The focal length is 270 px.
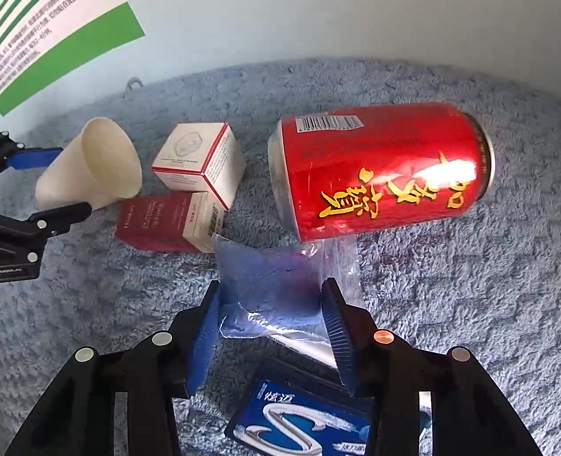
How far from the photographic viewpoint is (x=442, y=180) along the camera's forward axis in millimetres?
102

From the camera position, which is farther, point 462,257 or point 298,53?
point 298,53

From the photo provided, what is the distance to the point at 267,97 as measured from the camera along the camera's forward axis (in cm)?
21.9

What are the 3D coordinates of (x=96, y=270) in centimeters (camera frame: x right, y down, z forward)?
(-14.6, 3.5, 17.7)

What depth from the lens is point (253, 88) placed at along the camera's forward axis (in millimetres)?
229

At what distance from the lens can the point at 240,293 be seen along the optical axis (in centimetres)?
11.4

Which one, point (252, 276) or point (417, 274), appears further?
point (417, 274)

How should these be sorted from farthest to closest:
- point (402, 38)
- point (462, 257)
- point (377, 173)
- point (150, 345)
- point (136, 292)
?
point (402, 38)
point (136, 292)
point (462, 257)
point (377, 173)
point (150, 345)

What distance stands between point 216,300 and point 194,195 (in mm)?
71

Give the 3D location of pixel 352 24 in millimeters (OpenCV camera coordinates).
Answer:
(71, -192, 196)

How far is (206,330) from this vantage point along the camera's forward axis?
8.9 centimetres

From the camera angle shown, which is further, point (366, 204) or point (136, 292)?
point (136, 292)

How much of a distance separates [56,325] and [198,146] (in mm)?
198

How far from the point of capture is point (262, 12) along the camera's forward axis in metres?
0.197

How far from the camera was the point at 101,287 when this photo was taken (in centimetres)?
17.0

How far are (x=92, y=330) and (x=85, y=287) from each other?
0.122 feet

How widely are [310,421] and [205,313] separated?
72mm

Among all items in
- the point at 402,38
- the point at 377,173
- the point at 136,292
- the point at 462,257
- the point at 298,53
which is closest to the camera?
the point at 377,173

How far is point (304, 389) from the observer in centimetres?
10.8

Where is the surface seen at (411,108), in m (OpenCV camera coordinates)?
(0.067, -0.060, 0.115)

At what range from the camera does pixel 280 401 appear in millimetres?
107

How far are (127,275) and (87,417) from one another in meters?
0.146

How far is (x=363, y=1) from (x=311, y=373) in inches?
11.41
